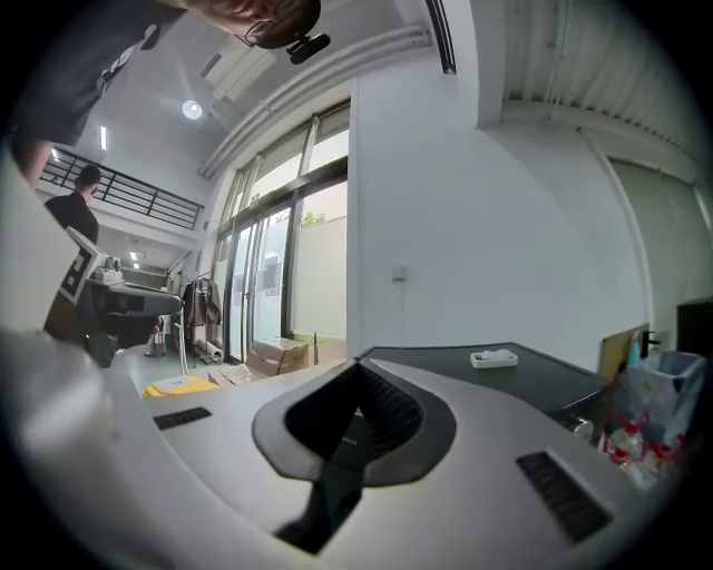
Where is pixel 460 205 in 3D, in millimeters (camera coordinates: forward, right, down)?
(967, 659, -485)

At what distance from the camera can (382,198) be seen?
3.987 ft

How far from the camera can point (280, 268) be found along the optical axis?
205.1 cm

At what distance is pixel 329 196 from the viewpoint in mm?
1944

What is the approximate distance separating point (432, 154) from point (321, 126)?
2.613m

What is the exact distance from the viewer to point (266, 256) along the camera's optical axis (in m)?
2.235

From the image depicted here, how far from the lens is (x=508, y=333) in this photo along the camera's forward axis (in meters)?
0.748

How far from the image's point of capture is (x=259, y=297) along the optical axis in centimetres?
218.0

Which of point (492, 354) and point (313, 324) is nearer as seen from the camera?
point (492, 354)

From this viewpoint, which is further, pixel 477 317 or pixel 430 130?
pixel 430 130

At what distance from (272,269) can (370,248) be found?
5.151 feet

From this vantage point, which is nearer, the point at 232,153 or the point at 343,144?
the point at 343,144

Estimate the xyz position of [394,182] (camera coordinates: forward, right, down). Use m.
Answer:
(1.193, 0.266, -0.753)

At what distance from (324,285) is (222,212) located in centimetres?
386.2

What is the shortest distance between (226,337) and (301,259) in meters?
2.232

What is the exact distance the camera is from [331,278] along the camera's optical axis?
5.490ft

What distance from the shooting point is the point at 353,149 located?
1439 millimetres

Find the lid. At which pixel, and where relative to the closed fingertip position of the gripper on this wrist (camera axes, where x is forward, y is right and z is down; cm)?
(494, 360), offset (25.3, 36.7, 16.7)
